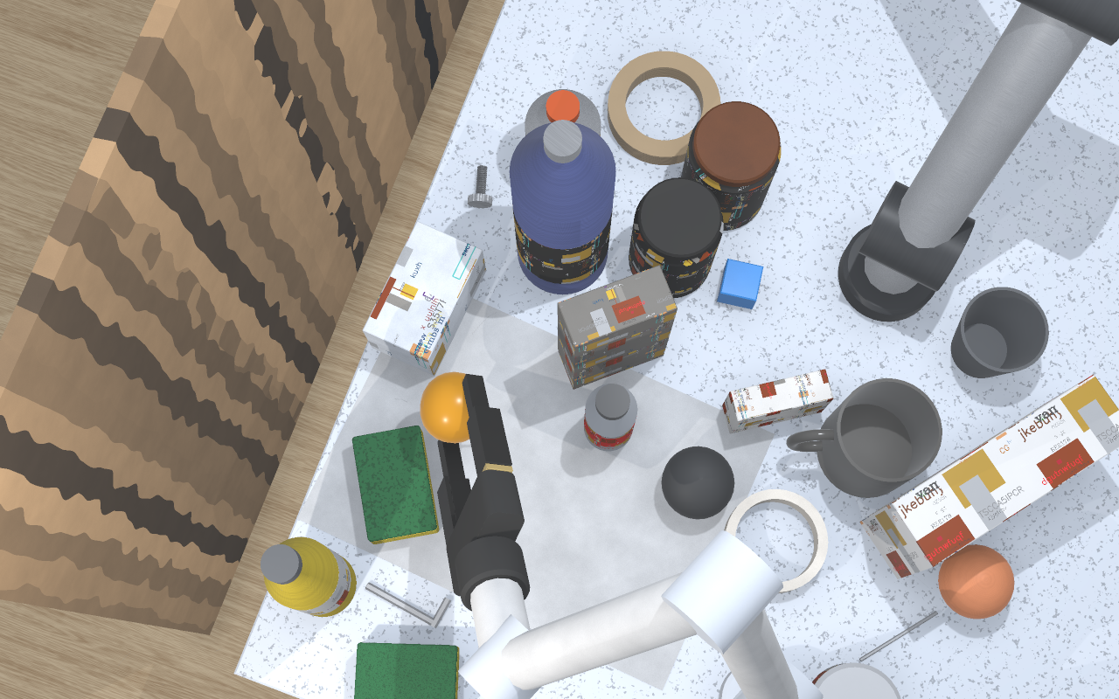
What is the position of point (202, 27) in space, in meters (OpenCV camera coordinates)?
(-0.322, -0.290, 1.392)

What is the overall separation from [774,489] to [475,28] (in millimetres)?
1235

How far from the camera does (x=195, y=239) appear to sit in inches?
61.90

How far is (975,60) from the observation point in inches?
60.68

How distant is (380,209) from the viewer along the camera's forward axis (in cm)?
234.5

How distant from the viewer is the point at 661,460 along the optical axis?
1.453m

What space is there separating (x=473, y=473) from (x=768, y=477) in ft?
0.911

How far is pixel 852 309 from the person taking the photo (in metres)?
1.485

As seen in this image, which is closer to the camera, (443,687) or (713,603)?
(713,603)

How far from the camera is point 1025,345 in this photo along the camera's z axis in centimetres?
143.1

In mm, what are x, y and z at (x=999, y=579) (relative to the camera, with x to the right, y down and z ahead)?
(389, 204, 1365)

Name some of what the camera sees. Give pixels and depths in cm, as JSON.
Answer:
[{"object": "ball", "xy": [698, 482], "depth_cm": 138.2}, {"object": "bolt", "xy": [480, 191], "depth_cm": 149.6}]

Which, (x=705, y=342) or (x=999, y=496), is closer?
(x=999, y=496)

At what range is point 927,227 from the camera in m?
1.304

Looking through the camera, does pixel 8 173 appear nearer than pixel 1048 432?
No

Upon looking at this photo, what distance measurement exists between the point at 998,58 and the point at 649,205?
1.136 ft

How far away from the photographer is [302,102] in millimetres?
1765

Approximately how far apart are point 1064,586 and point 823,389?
0.965ft
